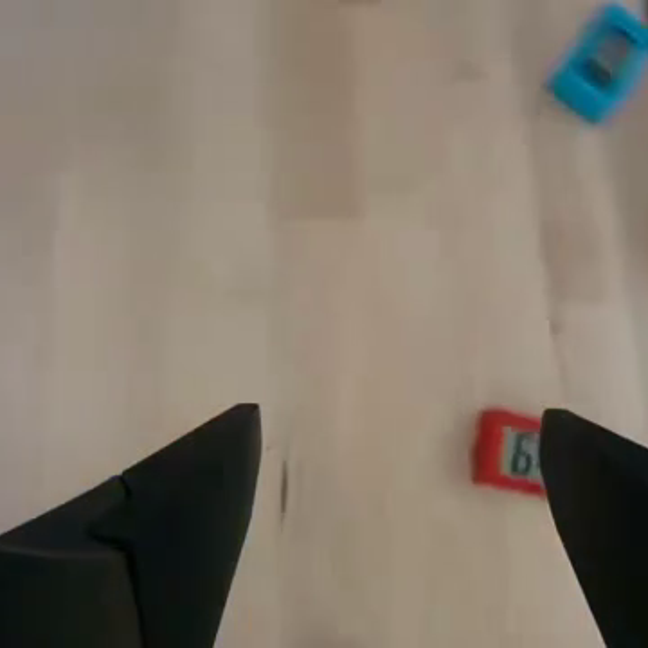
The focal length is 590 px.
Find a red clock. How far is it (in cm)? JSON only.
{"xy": [508, 438], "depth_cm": 26.7}
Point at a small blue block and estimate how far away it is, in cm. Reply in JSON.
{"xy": [596, 78], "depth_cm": 31.8}
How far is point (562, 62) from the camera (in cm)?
32.3
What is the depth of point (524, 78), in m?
0.323
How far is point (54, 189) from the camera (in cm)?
25.7
